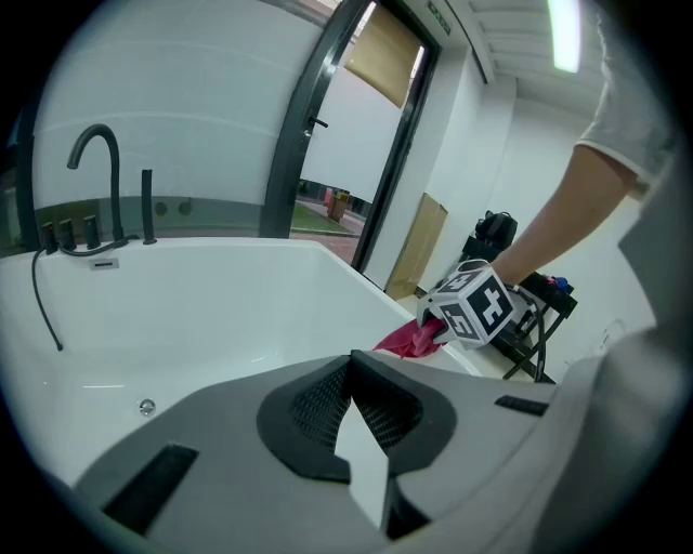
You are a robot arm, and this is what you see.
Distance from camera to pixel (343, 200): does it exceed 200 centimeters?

No.

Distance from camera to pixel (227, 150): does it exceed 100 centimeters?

No.

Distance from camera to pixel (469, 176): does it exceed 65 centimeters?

Yes.

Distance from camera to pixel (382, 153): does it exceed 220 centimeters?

No.

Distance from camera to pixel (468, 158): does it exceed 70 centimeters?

Yes.

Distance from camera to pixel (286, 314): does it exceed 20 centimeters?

Yes.

